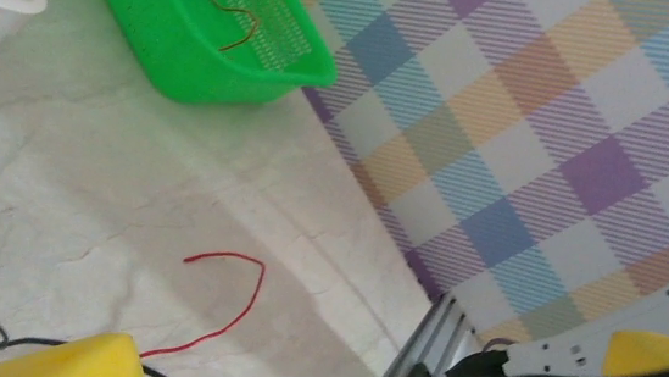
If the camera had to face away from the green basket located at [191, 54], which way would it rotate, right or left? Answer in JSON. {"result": "right"}
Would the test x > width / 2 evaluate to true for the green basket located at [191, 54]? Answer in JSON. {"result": "no"}
